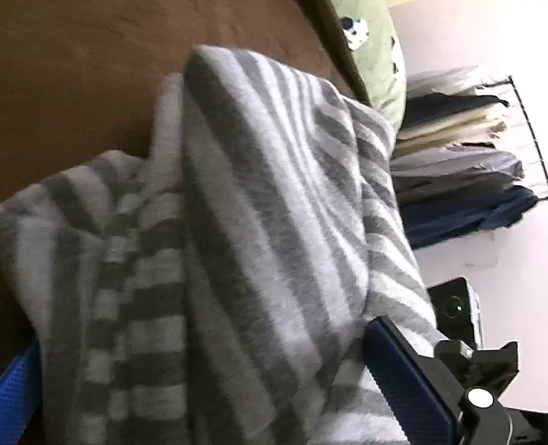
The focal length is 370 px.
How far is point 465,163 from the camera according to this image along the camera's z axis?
123.1 centimetres

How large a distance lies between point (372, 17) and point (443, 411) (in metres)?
0.711

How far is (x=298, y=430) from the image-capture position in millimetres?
92

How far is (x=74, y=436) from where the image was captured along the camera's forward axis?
0.080 metres

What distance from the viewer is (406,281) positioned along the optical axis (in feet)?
0.428

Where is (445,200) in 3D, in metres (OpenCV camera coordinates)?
(0.625, -0.074, 1.230)

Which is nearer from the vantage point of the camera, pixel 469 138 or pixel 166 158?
pixel 166 158

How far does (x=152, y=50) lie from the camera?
0.574 ft

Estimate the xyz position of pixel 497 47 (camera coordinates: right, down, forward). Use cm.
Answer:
(142.2, -103.0, 177.0)

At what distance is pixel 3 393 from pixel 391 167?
138.3 centimetres

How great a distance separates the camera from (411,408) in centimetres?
8.5

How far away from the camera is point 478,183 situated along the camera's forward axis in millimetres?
1196

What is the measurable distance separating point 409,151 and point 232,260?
1.372 meters

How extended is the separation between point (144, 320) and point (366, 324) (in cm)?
6.9

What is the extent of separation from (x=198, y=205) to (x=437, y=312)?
250 mm

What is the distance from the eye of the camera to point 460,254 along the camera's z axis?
1.560m

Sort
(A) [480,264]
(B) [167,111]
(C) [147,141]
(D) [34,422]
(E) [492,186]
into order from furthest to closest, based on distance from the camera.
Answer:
(A) [480,264], (E) [492,186], (C) [147,141], (B) [167,111], (D) [34,422]

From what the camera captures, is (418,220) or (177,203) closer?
(177,203)

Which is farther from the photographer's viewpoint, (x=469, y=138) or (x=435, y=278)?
(x=435, y=278)

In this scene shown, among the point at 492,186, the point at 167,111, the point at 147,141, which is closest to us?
the point at 167,111

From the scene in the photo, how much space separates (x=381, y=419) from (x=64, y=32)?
188 mm

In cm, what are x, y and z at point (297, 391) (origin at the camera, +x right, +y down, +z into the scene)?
(0.8, 4.7, 9.6)

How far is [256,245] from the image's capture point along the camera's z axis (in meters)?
0.102
